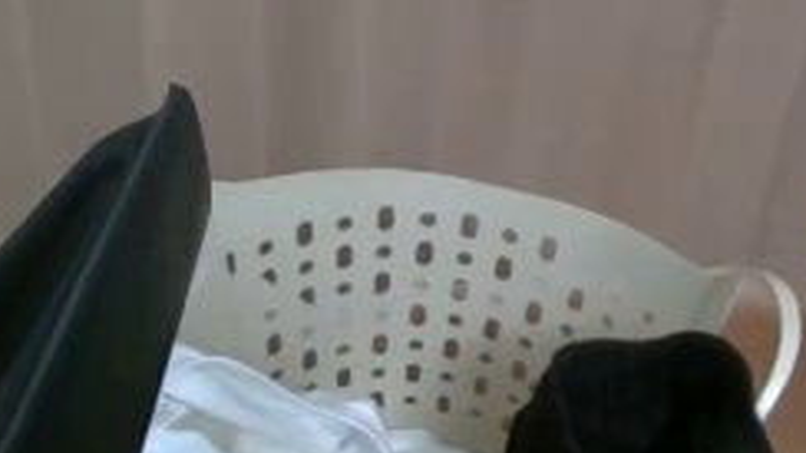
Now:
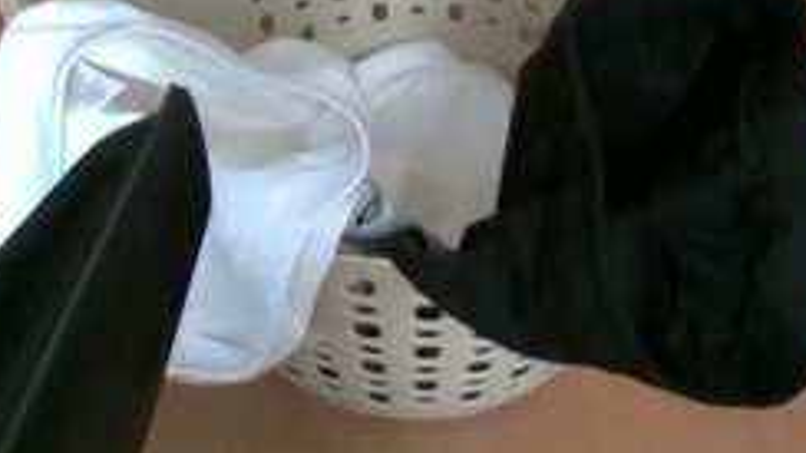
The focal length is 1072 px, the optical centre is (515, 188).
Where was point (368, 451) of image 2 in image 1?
out of view
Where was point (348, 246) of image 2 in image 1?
out of view
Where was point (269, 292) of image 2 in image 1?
out of view
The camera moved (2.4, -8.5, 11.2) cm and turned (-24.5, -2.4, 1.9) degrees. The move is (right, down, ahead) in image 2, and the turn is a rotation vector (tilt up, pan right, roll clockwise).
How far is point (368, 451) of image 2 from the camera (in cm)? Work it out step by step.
Same point in image 1: out of view, so can't triangulate
Estimated depth ≈ 79.0 cm
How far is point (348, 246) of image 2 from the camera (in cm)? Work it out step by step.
Same point in image 1: out of view, so can't triangulate
Estimated depth ≈ 51.8 cm
